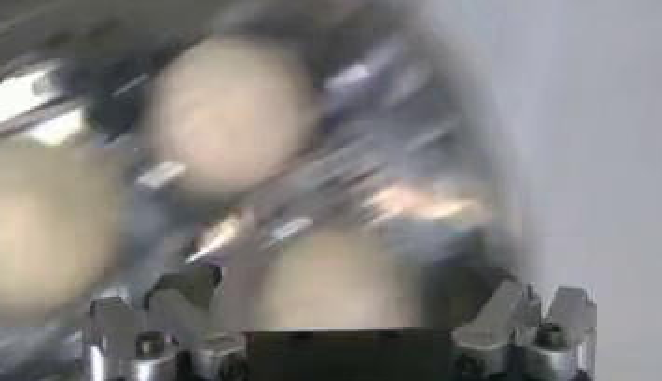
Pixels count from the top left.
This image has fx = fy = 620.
Q: How long would a straight line from the baozi at 228,112 to the spot at pixel 567,217 be? Reply in plain English.
A: That's roughly 43.5 centimetres.
Q: How long would a straight line from the spot at pixel 131,14 to the spot at pixel 377,294 be? Reply in plain English.
A: That's roughly 18.9 centimetres.
Q: How long would a straight line from the spot at pixel 310,314 to the spot at pixel 411,282 be? Reply in plain English.
A: That's roughly 5.7 centimetres.
Q: How long would a straight line from the spot at pixel 148,335 to the spot at pixel 209,182 be? Reply in plain English.
A: That's roughly 13.5 centimetres.
Q: Tell me the distance from the viewpoint to the baozi at 228,112. Reply in plain English.
A: The depth is 27.8 centimetres.
